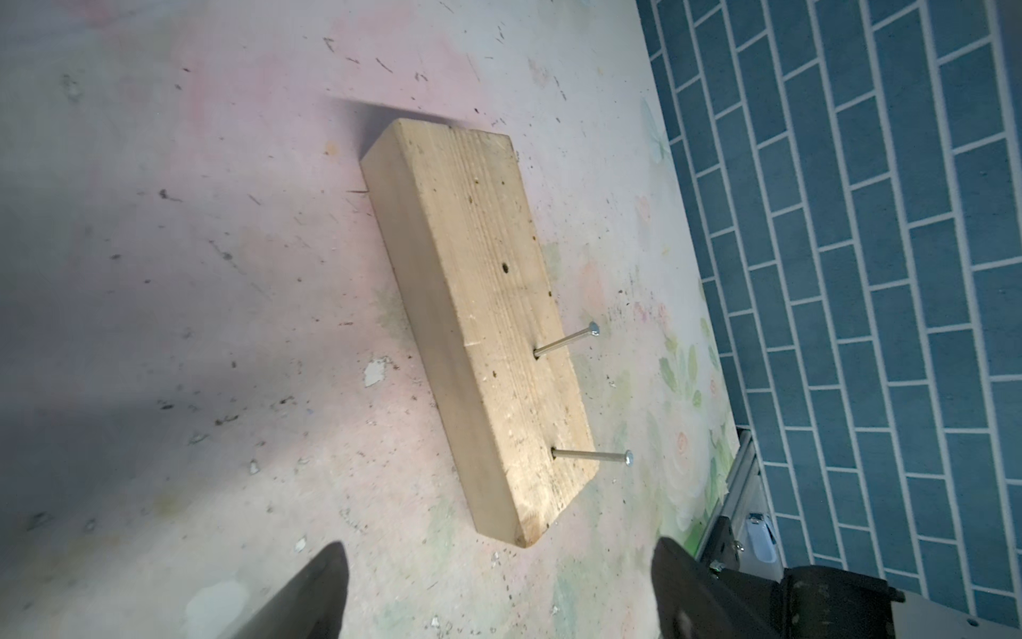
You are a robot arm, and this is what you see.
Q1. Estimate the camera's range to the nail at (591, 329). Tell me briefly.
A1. The z-distance from the camera to the nail at (591, 329) is 0.234m.

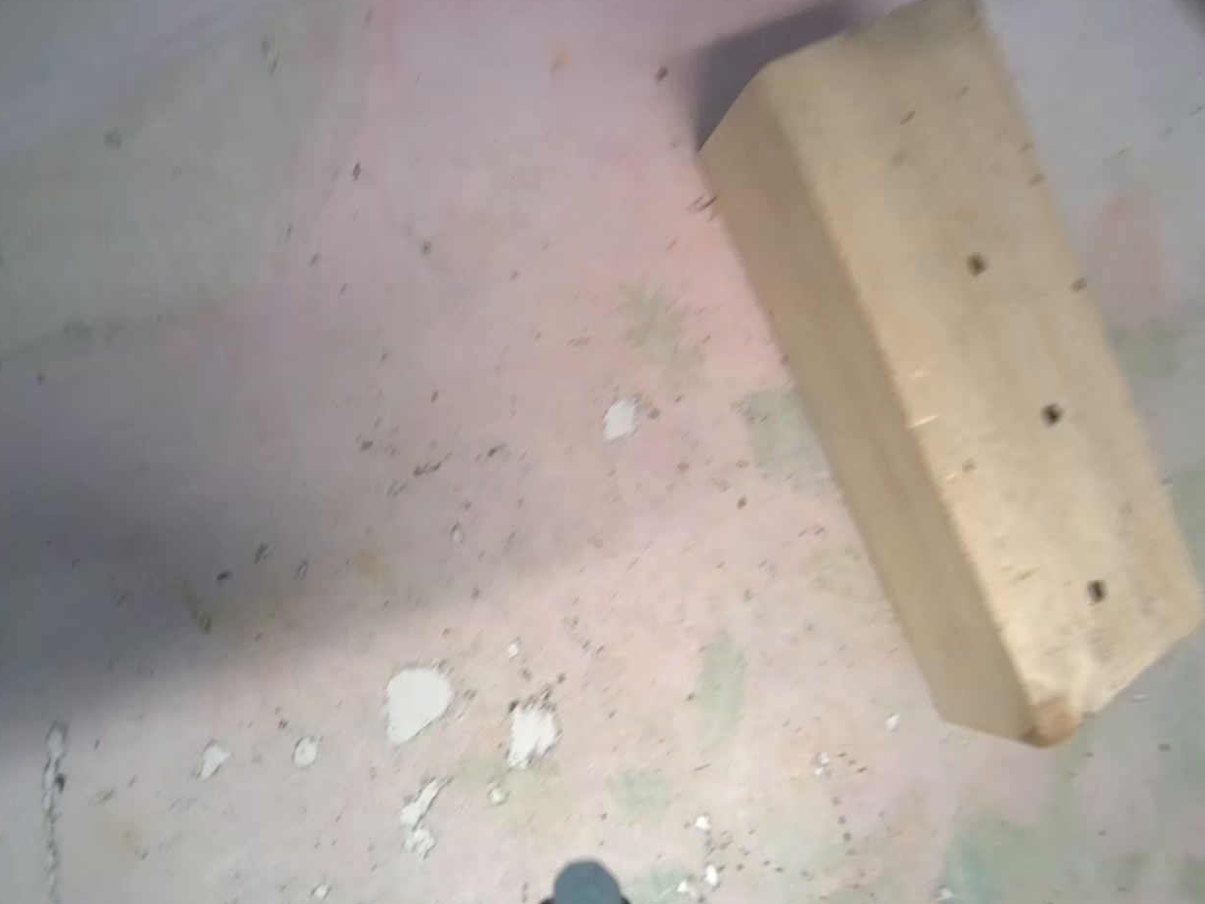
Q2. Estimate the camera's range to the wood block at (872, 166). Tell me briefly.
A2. The z-distance from the camera to the wood block at (872, 166) is 0.179m.

